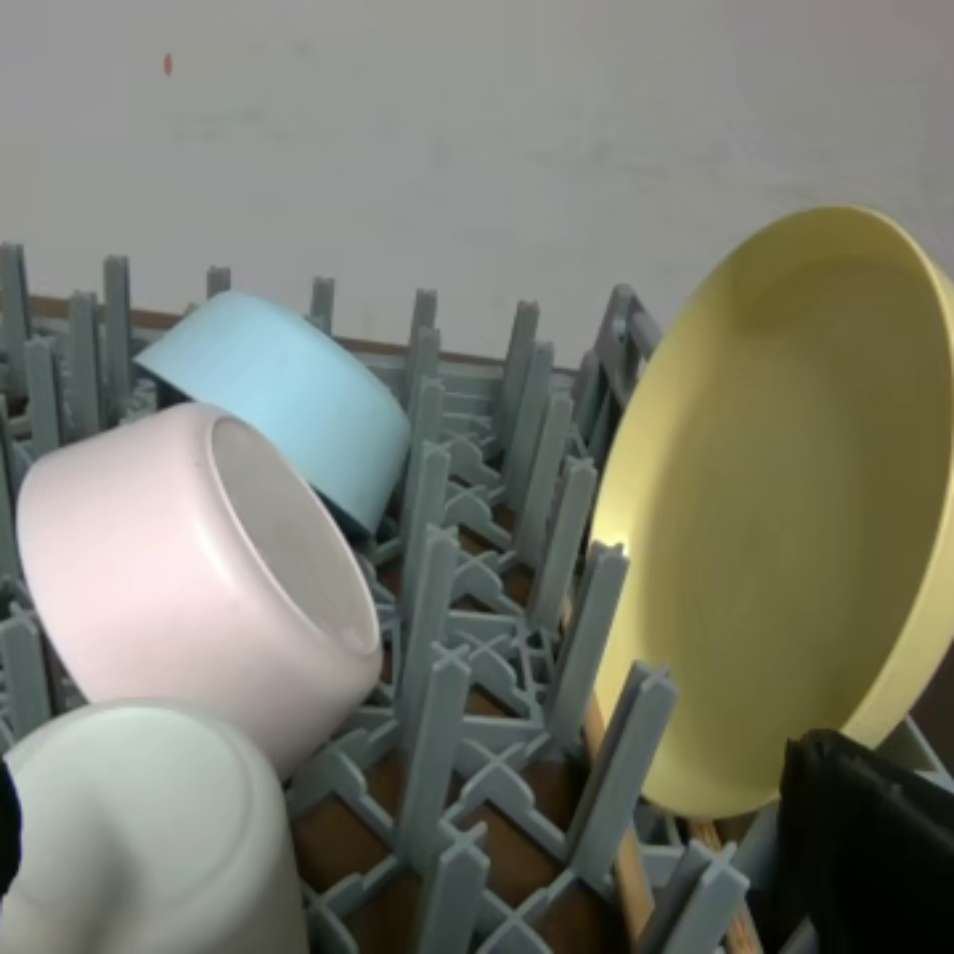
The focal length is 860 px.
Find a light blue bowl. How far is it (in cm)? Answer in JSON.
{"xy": [295, 398], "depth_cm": 30.5}
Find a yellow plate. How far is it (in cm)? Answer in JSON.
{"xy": [809, 504], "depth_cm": 26.0}
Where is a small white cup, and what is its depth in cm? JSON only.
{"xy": [157, 822], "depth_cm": 15.0}
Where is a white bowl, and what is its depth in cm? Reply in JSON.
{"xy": [200, 597], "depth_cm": 20.2}
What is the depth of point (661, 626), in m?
0.319
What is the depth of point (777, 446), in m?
0.284
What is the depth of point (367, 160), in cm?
55.5
